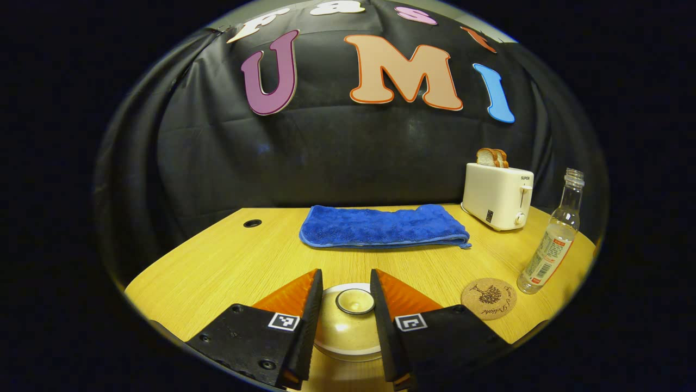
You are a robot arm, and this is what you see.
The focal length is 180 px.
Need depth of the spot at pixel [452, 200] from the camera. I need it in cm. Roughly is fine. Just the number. 50
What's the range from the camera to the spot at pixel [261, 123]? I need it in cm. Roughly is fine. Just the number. 43
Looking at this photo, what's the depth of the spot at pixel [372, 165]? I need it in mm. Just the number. 472
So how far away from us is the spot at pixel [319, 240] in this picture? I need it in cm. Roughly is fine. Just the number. 30
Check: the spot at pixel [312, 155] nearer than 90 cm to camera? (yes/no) yes
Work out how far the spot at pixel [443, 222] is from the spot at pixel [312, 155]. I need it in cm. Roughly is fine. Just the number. 38
